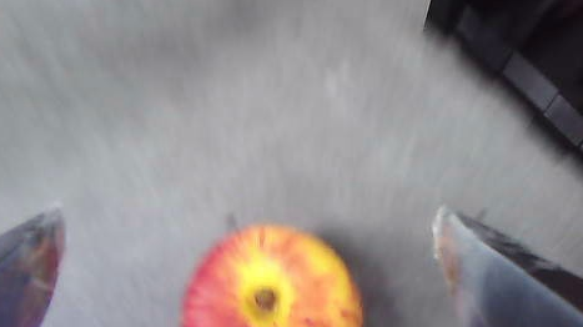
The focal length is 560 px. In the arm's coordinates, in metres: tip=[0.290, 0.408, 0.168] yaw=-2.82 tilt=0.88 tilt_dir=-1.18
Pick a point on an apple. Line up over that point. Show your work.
Apple: pixel (272, 297)
Where the gripper would land: (269, 297)
Error right in the image ≈ 0.001 m
Error up in the image ≈ 0.000 m
Image right, in the arm's axes = (cos(yaw), sin(yaw)) = (cos(-2.82), sin(-2.82)) = (-0.949, -0.316)
Image up, in the arm's axes = (-sin(yaw), cos(yaw)) = (0.316, -0.949)
Move = error right · image right + error up · image up = 0.001 · (-0.949, -0.316) + 0.000 · (0.316, -0.949) = (-0.001, 0.000) m
Goal = tip + move = (0.290, 0.408) + (-0.001, 0.000) = (0.289, 0.408) m
Length of the move = √((-0.001)² + 0.000²) = 0.001 m
Lined up before the move (within 0.02 m)? 0.001 < 0.02, so yes
